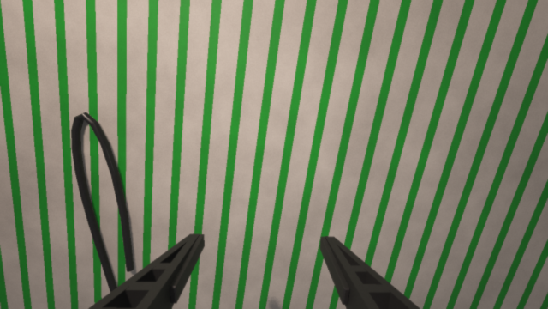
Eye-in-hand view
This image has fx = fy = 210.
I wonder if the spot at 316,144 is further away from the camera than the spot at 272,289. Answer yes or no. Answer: No
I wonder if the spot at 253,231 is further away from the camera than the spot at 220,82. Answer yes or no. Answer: Yes
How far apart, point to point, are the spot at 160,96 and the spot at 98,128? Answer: The actual distance between the spot at 160,96 and the spot at 98,128 is close to 2.2 inches.
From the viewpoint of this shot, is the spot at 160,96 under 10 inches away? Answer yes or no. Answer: Yes
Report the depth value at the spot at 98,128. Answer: From where the picture was taken, the spot at 98,128 is about 6.5 inches away.
